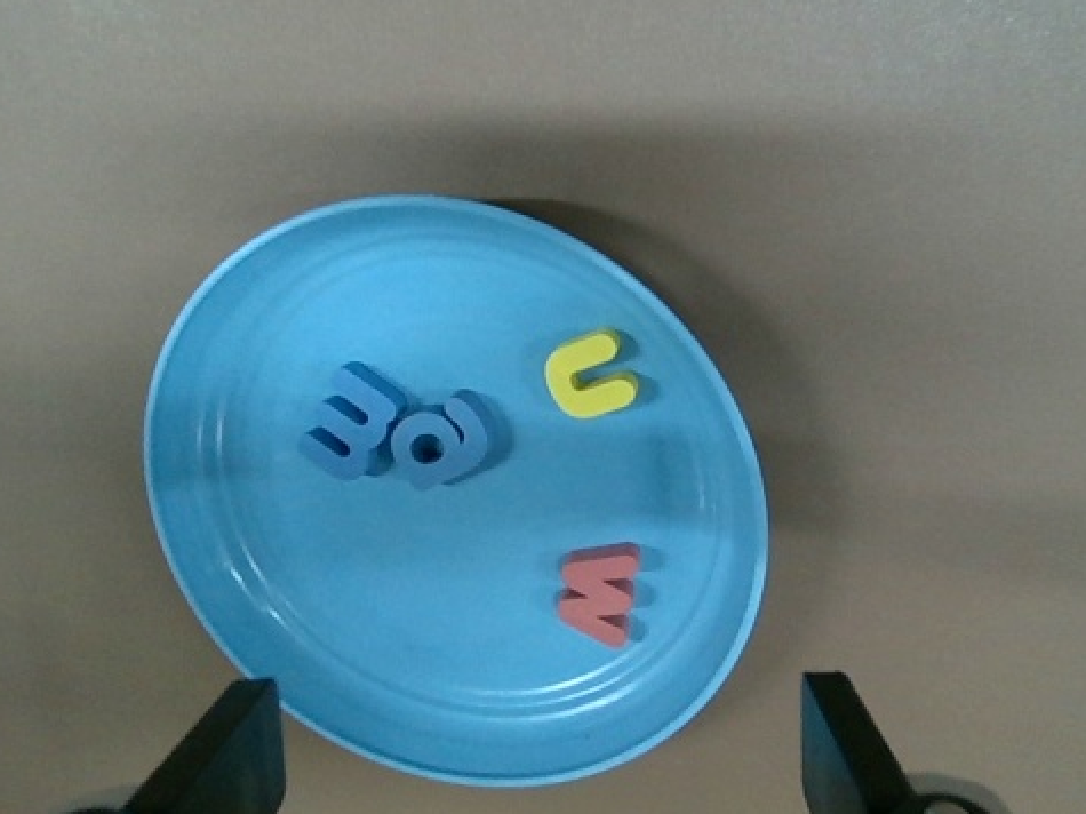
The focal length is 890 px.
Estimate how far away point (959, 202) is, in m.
0.235
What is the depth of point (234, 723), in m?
0.130
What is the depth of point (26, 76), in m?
0.277
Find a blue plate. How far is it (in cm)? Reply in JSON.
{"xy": [396, 602], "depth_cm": 30.7}
